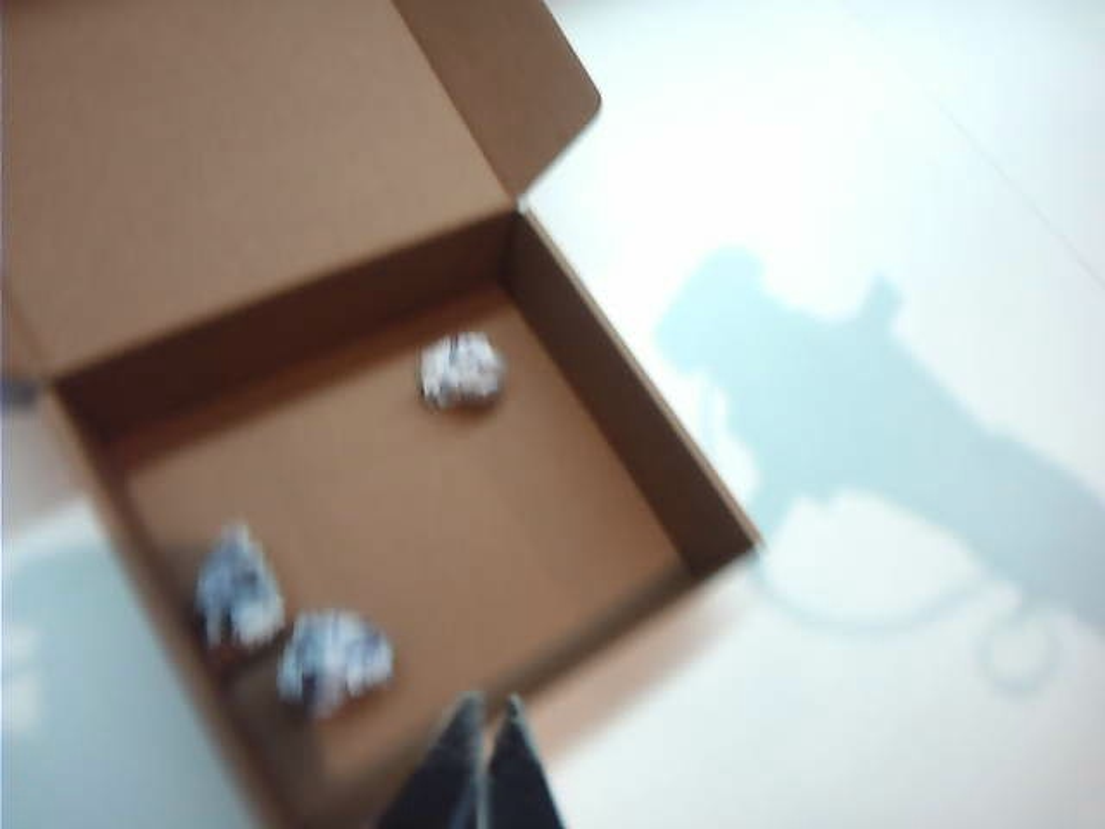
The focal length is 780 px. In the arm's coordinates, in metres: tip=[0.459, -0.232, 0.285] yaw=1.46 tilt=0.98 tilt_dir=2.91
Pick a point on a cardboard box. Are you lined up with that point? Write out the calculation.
Cardboard box: pixel (263, 194)
Where the gripper would land if lowered vertically: (422, 785)
Gap right in the picture ~ -0.088 m
Gap up in the picture ~ 0.210 m
Picture right, in the arm's axes = (cos(yaw), sin(yaw)) = (cos(1.46), sin(1.46)) = (0.111, 0.994)
Picture up, in the arm's axes = (-sin(yaw), cos(yaw)) = (-0.994, 0.111)
Move = gap right * picture right + gap up * picture up = -0.088 * (0.111, 0.994) + 0.210 * (-0.994, 0.111) = (-0.219, -0.064) m
Goal = tip + move = (0.459, -0.232) + (-0.219, -0.064) = (0.240, -0.296) m
Length of the move = sqrt((-0.219)**2 + (-0.064)**2) = 0.228 m
Lined up (within 0.02 m)? 0.228 >= 0.02, so no
